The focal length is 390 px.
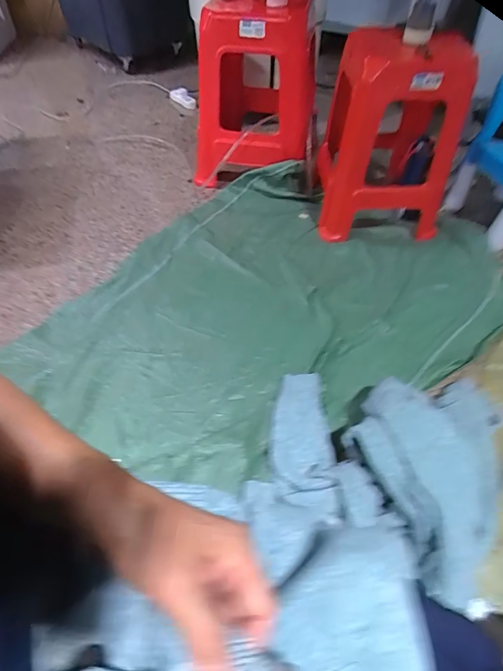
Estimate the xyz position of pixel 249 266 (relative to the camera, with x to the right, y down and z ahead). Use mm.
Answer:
(-5, -198, 1127)

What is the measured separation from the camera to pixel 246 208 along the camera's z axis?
124.5 cm

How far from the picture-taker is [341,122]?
1.058 meters

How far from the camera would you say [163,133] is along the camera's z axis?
1546 mm

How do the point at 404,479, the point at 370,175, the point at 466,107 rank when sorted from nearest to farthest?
the point at 404,479 → the point at 466,107 → the point at 370,175

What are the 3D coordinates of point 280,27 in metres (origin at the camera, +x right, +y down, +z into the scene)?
(0.072, -0.755, 0.954)

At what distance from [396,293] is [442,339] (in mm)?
169

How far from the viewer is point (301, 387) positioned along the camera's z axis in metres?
0.856

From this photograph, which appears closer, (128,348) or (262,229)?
(128,348)

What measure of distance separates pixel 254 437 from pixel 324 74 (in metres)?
1.760

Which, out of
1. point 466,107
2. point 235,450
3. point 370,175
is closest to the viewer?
point 235,450

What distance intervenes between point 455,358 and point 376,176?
2.350ft

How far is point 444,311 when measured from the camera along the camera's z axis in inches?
38.88

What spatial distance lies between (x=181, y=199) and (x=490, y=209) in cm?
95.5

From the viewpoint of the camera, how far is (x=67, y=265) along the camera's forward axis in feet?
3.708

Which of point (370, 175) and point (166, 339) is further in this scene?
point (370, 175)

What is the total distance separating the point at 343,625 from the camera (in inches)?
12.17

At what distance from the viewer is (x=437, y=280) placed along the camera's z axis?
3.416ft

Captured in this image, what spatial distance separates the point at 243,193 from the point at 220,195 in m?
0.084

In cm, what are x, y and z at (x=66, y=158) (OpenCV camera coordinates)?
(-70.7, -67.8, 148.9)

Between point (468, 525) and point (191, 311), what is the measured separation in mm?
748

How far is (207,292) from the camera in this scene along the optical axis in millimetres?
1071

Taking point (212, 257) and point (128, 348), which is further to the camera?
point (212, 257)
